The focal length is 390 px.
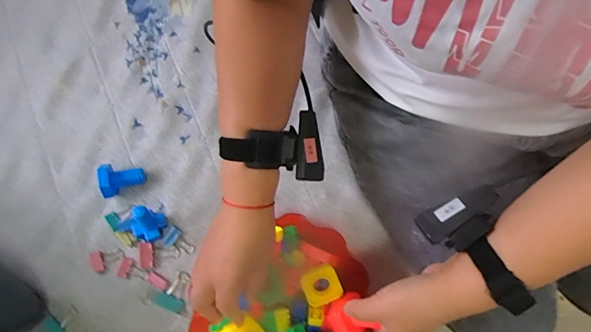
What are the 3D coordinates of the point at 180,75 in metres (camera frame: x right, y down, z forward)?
(-0.167, -0.132, 0.573)

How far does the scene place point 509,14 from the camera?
0.627 ft

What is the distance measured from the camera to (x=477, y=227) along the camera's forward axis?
328 millimetres

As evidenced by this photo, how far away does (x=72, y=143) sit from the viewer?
554mm

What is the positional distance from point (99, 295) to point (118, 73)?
307 mm

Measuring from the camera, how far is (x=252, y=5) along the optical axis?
0.317 meters

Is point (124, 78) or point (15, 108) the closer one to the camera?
point (124, 78)

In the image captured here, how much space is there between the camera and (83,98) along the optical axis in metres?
0.574

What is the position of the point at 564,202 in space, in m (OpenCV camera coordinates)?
(0.199, 0.027, 0.291)

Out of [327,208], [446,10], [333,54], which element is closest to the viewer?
[446,10]

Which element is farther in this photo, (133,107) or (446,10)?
(133,107)

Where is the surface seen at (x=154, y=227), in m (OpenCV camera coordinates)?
(-0.188, 0.082, 0.524)

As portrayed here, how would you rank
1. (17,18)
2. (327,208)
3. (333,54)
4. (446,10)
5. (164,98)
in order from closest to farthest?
(446,10) < (333,54) < (327,208) < (164,98) < (17,18)

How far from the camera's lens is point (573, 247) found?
292 mm

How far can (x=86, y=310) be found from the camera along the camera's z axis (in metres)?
0.496

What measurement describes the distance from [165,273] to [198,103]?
24.2 cm

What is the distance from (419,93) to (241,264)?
0.228 metres

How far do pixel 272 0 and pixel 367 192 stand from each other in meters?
0.243

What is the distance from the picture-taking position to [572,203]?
287 millimetres

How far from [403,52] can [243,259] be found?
9.10 inches

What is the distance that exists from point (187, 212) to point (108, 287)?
0.135m

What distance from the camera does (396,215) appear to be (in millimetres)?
440
